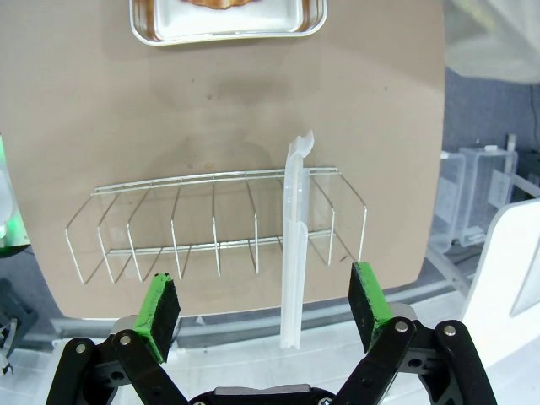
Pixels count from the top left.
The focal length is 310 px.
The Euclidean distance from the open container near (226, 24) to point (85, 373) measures 33.0 centimetres.
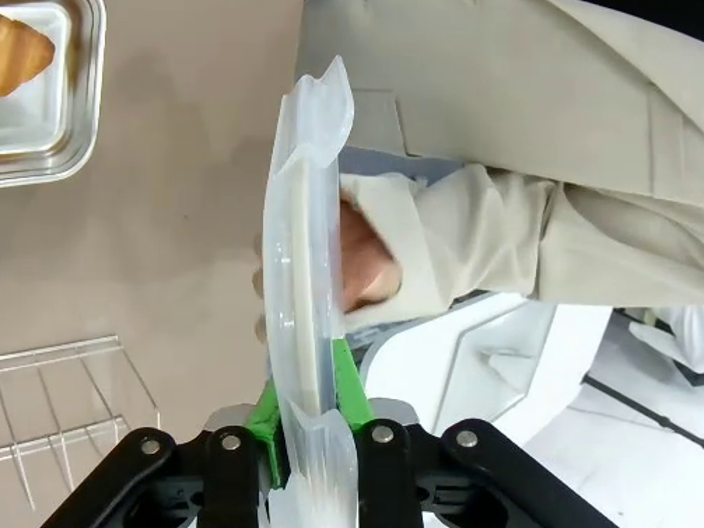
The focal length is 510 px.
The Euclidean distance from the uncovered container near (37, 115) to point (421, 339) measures 58.4 centimetres.
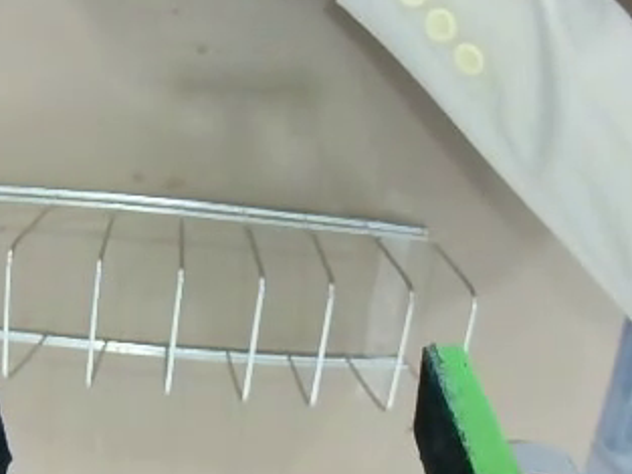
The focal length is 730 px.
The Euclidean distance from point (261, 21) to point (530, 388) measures 30.2 centimetres.
